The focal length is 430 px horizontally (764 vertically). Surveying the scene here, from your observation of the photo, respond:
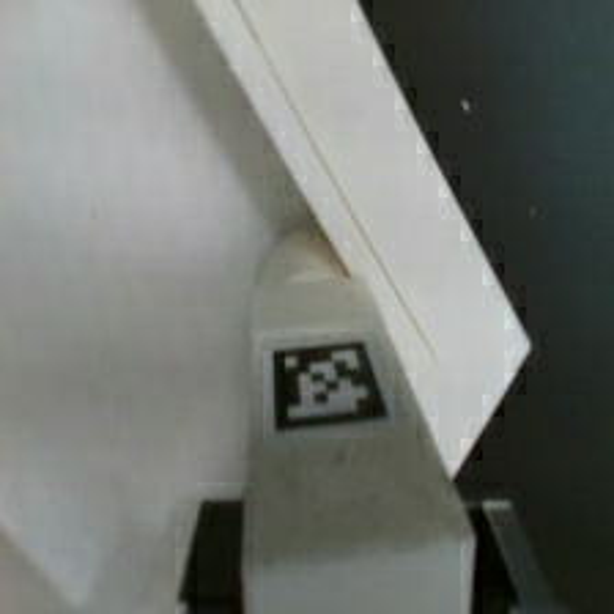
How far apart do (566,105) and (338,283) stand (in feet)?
0.28

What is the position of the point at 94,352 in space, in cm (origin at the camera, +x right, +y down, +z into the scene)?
(-7.0, 0.9, 14.0)

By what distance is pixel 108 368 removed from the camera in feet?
0.46

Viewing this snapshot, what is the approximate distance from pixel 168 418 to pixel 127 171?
0.156ft

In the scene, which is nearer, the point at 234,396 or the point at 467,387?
the point at 467,387

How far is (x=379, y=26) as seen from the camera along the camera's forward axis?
0.13 m

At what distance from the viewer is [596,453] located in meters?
0.17

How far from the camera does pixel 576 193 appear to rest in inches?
5.78

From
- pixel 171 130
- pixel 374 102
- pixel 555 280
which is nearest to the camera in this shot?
pixel 374 102

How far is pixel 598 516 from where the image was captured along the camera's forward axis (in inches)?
6.83

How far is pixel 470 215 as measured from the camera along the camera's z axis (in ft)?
0.48

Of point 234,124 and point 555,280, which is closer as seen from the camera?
point 234,124

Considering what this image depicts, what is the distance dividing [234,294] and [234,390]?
19mm

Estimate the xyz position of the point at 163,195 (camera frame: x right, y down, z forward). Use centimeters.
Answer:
(-4.5, -1.8, 13.2)

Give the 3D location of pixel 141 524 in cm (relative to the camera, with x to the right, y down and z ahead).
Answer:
(-6.0, 4.4, 15.3)

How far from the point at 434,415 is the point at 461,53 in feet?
0.21

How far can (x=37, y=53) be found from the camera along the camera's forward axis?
122 millimetres

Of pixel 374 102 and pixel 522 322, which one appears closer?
pixel 374 102

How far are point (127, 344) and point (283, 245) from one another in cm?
5.4

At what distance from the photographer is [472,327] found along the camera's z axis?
12.1cm

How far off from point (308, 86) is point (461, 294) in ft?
0.17

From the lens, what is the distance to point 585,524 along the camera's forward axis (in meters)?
0.17

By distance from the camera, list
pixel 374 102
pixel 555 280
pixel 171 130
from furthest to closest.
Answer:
pixel 555 280 → pixel 171 130 → pixel 374 102
